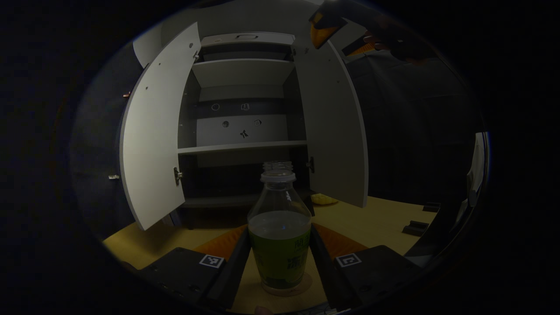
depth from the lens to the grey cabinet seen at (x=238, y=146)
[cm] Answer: The grey cabinet seen at (x=238, y=146) sits about 43.6 centimetres away.
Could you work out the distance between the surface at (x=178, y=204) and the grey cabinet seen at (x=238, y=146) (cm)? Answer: The distance is about 29.8 centimetres.
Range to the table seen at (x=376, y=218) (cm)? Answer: Somewhere near 38.9 centimetres.
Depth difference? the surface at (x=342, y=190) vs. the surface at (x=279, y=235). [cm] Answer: By about 24.0 centimetres.
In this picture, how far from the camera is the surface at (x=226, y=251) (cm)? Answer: Looks like 8.1 centimetres.
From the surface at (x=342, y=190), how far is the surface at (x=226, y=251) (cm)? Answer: It comes to 33.1 centimetres.
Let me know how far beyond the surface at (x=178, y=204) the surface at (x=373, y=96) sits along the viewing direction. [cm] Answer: 64.1 centimetres more distance.
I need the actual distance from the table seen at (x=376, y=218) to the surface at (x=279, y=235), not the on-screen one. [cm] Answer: ~50.4 centimetres
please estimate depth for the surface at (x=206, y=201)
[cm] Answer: I'd estimate 43.4 centimetres.
